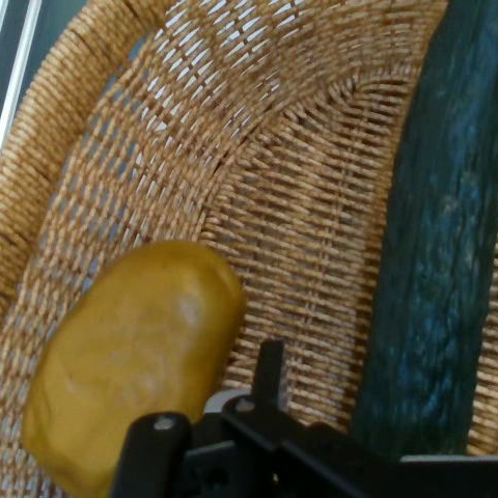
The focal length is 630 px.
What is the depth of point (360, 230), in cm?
25.0
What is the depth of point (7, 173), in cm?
20.8
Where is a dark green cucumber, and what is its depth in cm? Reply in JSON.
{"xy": [445, 239], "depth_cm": 19.0}
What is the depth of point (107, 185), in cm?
24.2
